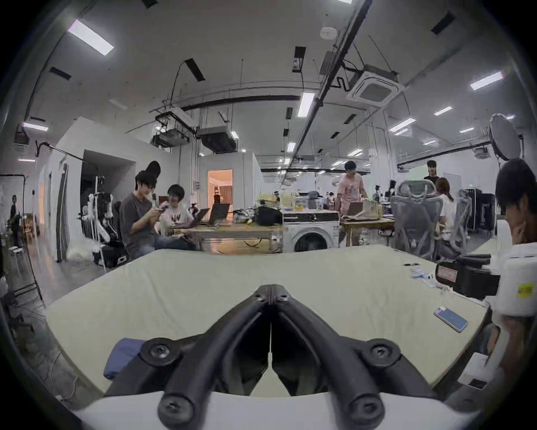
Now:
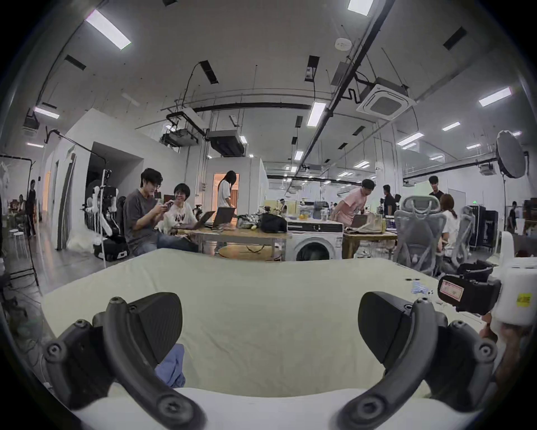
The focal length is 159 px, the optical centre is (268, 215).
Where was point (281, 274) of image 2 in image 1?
[279, 266]
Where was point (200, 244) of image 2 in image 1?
[197, 242]
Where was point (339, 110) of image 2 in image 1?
[329, 99]
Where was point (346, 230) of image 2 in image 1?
[342, 219]
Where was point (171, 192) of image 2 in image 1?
[165, 193]
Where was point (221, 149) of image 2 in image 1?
[213, 146]
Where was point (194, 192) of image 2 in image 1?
[189, 191]
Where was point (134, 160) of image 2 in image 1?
[126, 164]
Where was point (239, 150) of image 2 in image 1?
[231, 146]
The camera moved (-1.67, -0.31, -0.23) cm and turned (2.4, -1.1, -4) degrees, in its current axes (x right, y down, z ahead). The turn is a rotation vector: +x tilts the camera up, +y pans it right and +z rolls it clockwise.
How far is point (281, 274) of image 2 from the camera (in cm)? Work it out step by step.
In image 1: (279, 266)
Lens distortion: small
Corrected for the turn = (279, 266) rotated by (-2.4, 1.1, 4) degrees = (278, 274)
Shift in x = 278 - 281 = -3 px, too small to triangulate
Depth by eye ≈ 92.3 cm
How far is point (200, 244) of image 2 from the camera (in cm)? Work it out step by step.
In image 1: (197, 242)
Lens distortion: small
Corrected for the turn = (197, 242) rotated by (-2.4, 1.1, 4) degrees = (198, 244)
Shift in x = 198 - 200 = -2 px, too small to triangulate
Depth by eye ≈ 156.4 cm
